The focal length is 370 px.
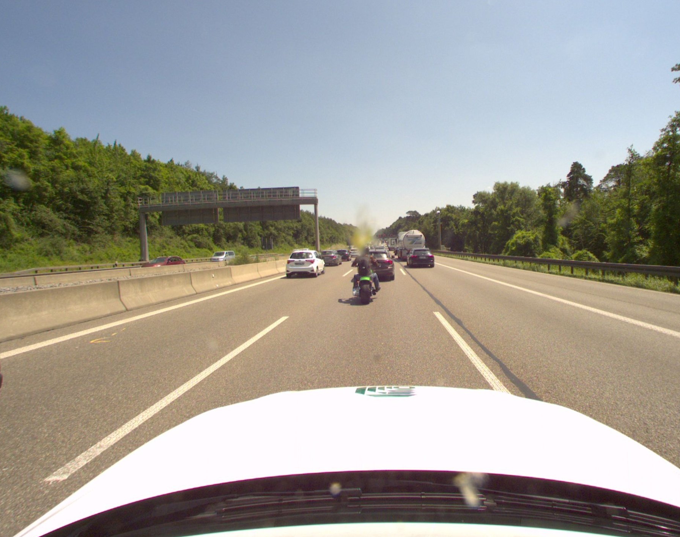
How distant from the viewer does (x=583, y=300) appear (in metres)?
9.56

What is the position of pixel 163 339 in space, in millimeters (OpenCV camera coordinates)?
(-3044, 1213, 6970)

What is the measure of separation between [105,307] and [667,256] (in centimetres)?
3120

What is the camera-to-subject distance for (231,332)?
736cm

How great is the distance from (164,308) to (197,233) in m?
64.8

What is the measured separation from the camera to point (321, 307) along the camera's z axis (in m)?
9.87

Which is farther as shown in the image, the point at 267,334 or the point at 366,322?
the point at 366,322

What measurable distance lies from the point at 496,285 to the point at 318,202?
111ft

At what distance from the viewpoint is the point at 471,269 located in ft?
76.6

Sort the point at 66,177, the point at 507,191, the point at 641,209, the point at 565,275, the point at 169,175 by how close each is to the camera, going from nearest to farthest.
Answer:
the point at 565,275
the point at 641,209
the point at 66,177
the point at 507,191
the point at 169,175

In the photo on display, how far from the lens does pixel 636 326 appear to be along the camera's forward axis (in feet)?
20.7

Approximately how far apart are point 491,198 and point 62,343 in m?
63.2

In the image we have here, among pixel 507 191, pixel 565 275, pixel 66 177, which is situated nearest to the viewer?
pixel 565 275

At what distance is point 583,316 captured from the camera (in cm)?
742

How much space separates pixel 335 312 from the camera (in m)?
9.11

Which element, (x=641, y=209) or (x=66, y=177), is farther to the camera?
(x=66, y=177)

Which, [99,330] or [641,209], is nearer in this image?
[99,330]

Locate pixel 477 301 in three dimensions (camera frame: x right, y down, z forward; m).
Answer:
(3.85, 0.91, 9.92)

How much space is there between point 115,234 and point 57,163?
10.8m

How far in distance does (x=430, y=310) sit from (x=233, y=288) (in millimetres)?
9565

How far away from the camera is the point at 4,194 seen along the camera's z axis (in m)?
40.0

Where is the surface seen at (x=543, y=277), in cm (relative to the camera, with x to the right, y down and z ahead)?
(959, 44, 1633)

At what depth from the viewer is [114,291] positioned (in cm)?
1003
